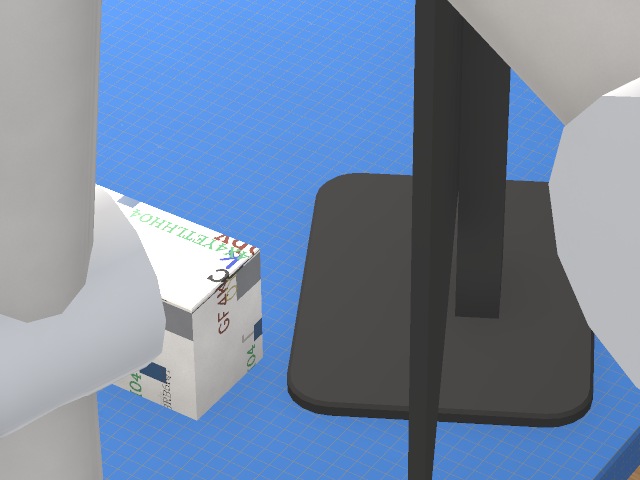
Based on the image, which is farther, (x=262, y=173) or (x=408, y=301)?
(x=262, y=173)

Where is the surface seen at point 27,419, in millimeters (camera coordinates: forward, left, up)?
(1206, 131, -81)

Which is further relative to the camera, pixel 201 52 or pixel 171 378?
pixel 201 52

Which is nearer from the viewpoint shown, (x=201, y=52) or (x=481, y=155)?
(x=481, y=155)

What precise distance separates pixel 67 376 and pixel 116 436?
0.266 m

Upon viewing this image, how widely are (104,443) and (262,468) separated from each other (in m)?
0.089

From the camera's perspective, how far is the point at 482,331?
1.519 meters

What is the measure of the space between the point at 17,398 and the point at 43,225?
89mm

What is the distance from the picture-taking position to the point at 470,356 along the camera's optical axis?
1502 mm

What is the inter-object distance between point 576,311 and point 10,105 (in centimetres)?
52.6

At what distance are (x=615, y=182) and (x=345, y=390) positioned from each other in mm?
760

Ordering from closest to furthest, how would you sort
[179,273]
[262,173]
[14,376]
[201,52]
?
1. [14,376]
2. [179,273]
3. [262,173]
4. [201,52]

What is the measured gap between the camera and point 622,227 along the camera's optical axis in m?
0.734

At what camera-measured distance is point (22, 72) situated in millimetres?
1082

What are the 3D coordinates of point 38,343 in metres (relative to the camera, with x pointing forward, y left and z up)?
(1.185, 0.124, -0.046)

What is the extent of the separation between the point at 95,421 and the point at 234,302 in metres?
0.216

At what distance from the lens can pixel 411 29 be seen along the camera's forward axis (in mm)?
1790

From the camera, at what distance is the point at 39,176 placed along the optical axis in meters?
1.125

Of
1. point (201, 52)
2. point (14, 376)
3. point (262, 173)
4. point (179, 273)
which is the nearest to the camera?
point (14, 376)

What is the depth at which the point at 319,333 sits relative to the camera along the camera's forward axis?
59.80 inches

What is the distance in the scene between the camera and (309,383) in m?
1.484

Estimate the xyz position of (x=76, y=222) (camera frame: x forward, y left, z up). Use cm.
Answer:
(116.3, 10.6, 0.8)

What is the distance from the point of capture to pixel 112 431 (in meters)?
1.468
